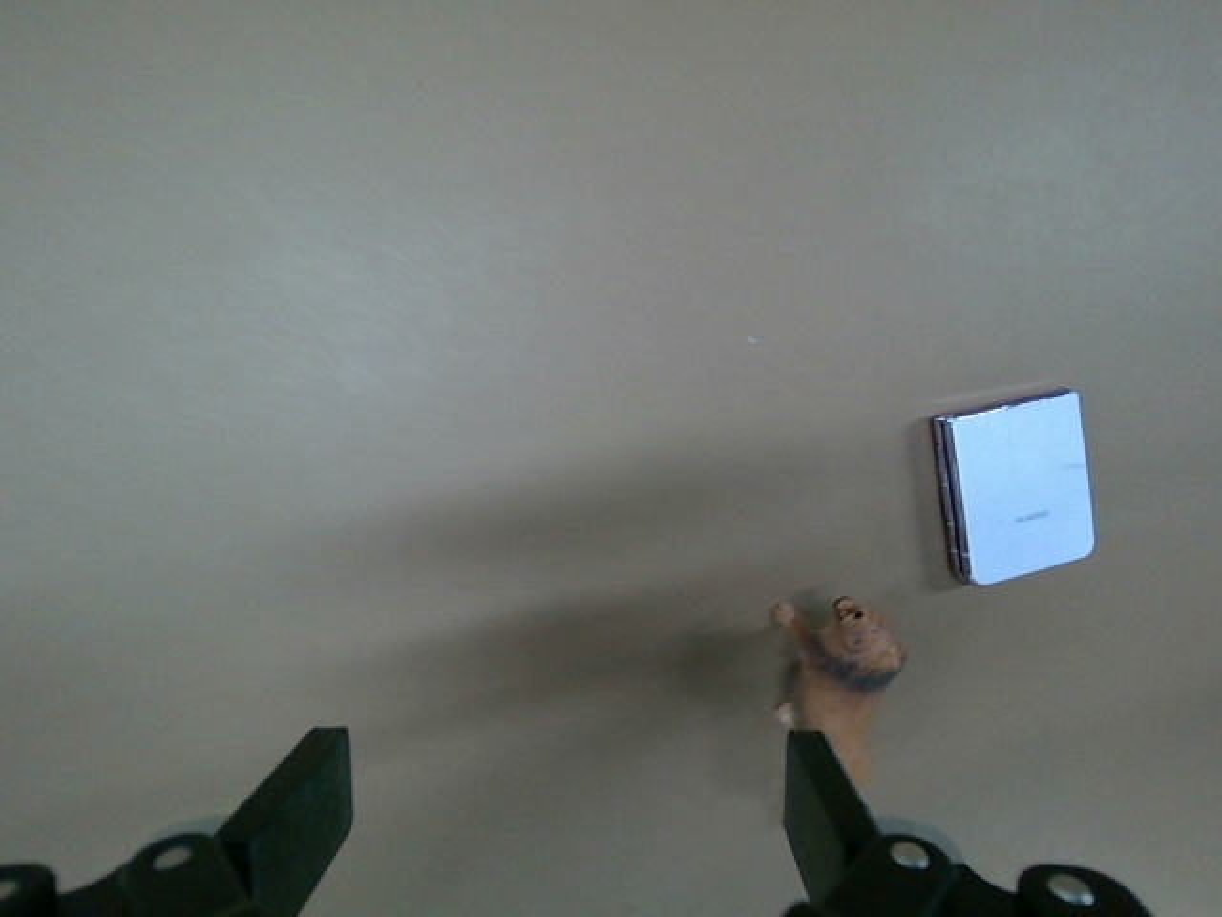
How wide is the phone from the gripper's point of view? In meters, please. approx. 0.075 meters
Could you figure out which of the lion and the phone is farther away? the phone
